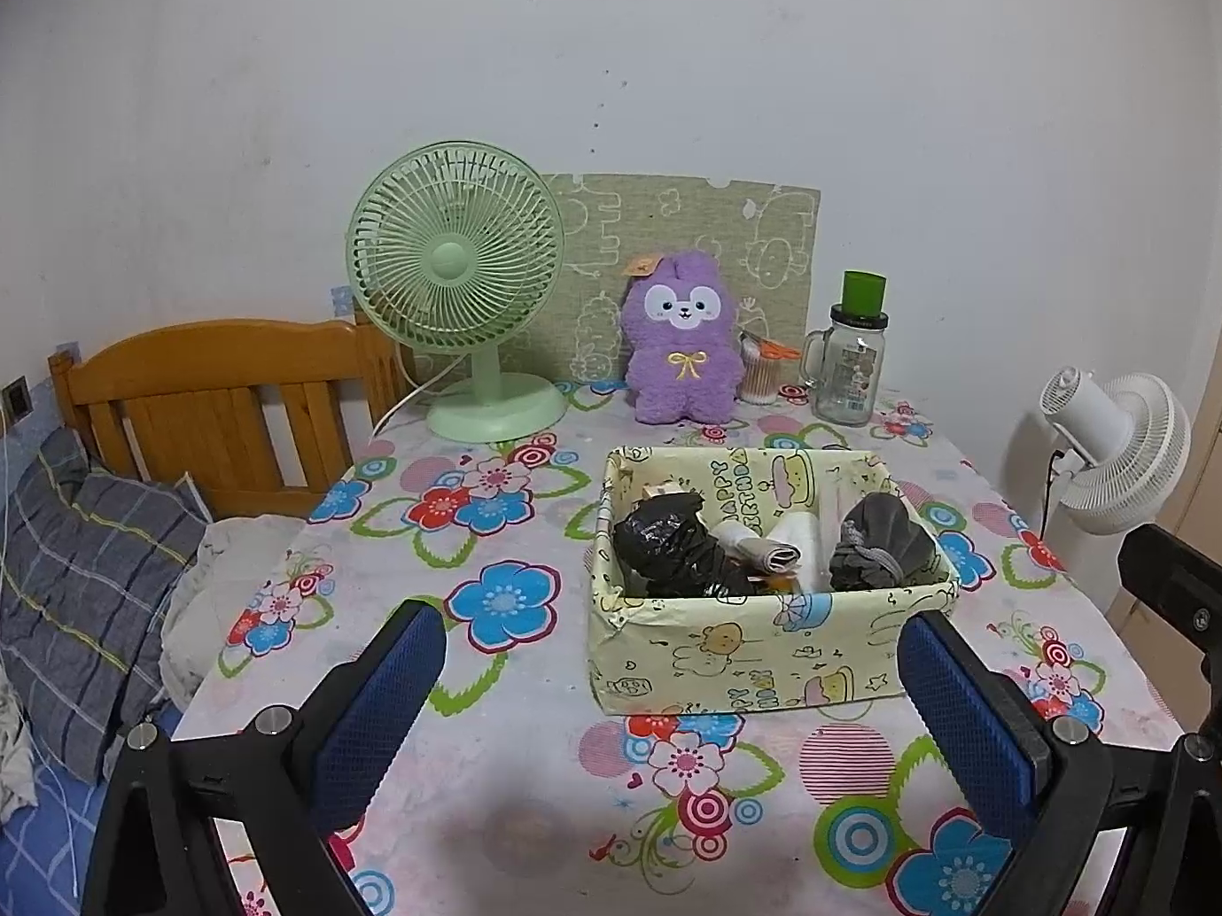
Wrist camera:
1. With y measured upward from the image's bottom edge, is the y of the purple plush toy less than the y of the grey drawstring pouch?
No.
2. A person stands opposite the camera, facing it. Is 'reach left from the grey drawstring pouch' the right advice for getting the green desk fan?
No.
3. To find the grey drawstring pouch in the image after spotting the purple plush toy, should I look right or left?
Right.
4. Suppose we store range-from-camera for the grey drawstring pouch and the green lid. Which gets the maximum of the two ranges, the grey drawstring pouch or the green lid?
The green lid.
